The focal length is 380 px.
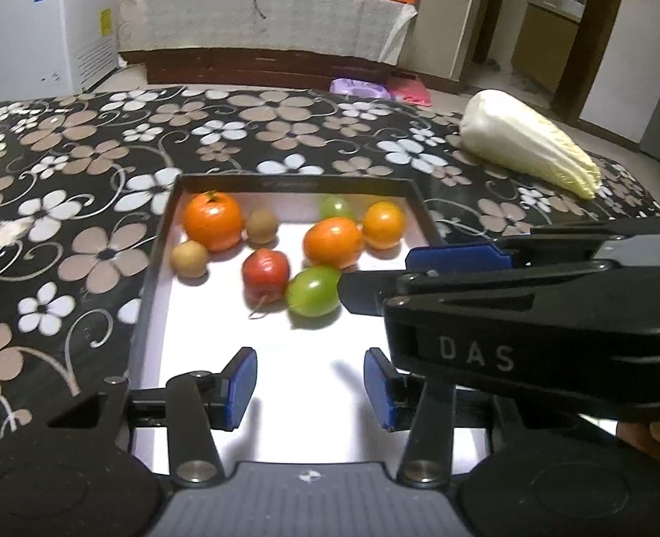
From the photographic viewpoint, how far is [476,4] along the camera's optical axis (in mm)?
1667

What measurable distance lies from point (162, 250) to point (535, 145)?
406mm

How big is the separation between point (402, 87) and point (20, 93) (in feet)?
6.359

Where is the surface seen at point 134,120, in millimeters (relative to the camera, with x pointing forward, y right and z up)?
(389, -229, 176)

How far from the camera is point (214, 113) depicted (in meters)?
0.418

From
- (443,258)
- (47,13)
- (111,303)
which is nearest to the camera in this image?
(443,258)

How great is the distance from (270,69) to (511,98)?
4.826ft

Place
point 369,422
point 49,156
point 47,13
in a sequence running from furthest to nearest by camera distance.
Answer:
1. point 47,13
2. point 49,156
3. point 369,422

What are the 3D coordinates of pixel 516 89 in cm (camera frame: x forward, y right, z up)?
(252.9, 147.8, 138.8)

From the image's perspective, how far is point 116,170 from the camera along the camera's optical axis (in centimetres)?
31.6

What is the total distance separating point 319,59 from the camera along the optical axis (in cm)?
155.9

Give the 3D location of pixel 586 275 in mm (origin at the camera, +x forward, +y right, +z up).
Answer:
(76, 61, -2)

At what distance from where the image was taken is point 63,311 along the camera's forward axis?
0.206 m

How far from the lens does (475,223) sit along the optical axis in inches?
13.34

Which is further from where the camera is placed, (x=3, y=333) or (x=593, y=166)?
(x=593, y=166)

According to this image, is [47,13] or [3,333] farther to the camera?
[47,13]

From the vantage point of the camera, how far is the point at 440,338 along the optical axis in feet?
0.297

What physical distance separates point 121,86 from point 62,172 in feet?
5.504

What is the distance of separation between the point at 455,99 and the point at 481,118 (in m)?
1.888

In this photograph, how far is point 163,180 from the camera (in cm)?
31.5

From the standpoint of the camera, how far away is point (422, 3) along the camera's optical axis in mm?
1679

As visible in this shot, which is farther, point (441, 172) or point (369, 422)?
point (441, 172)

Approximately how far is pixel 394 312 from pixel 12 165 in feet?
1.427
